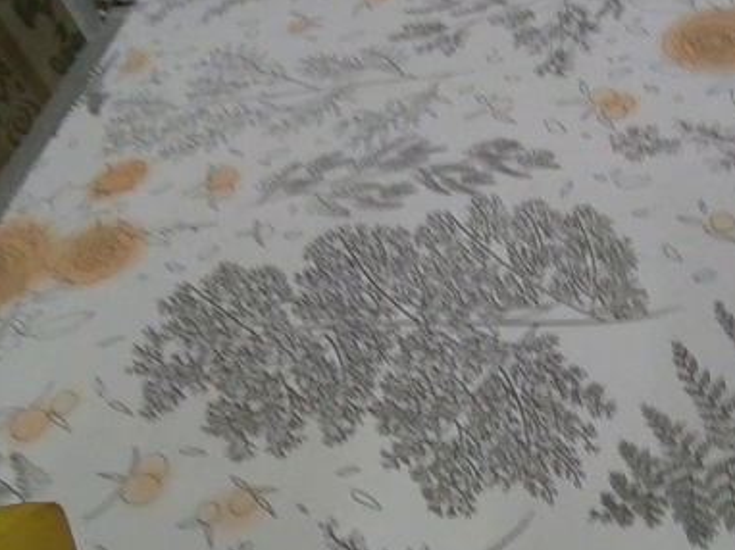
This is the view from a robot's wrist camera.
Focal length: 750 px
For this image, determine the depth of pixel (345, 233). It's roughly 25.3 cm from the lens.
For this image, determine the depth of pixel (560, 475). It's roughly 18.2 cm from the lens.
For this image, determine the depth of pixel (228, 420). It's roughly 21.6 cm from the lens.
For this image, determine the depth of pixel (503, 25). It's roughly 30.7 cm from the lens.
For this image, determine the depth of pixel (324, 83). It's roughly 31.1 cm from the lens.
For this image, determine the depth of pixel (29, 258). It's roughly 28.4 cm from the lens.
